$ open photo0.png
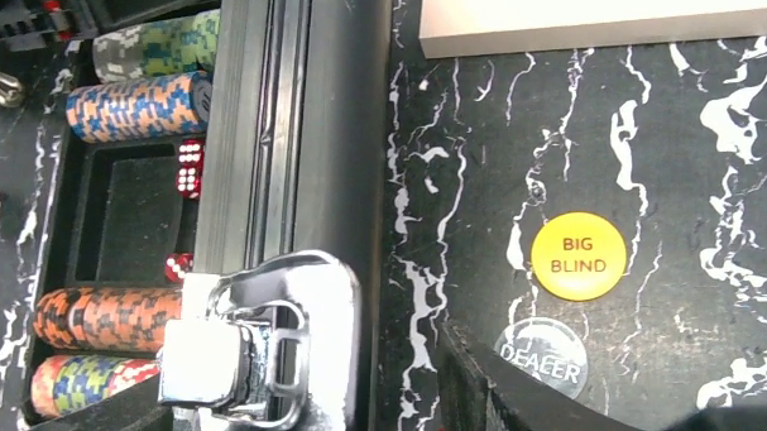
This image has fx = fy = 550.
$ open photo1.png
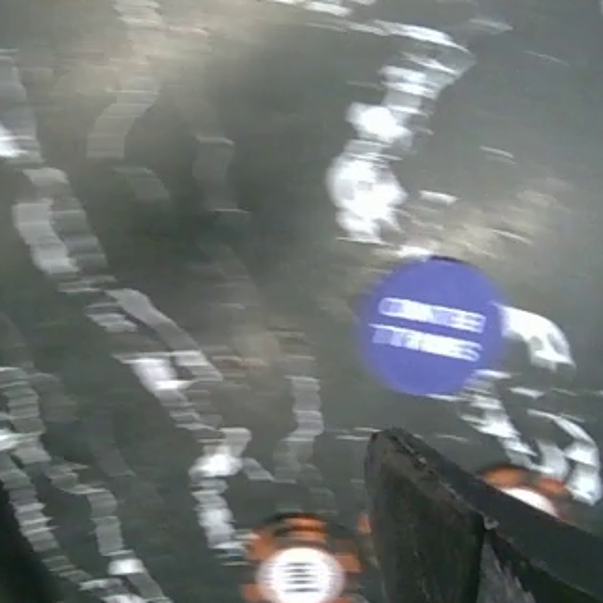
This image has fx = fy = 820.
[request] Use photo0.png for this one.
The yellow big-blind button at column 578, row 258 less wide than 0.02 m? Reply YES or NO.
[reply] NO
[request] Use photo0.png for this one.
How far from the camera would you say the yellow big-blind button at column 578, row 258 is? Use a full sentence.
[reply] From the look of it, the yellow big-blind button at column 578, row 258 is 0.296 m from the camera.
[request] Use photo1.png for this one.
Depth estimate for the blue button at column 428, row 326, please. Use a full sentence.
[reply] The depth of the blue button at column 428, row 326 is 0.270 m.
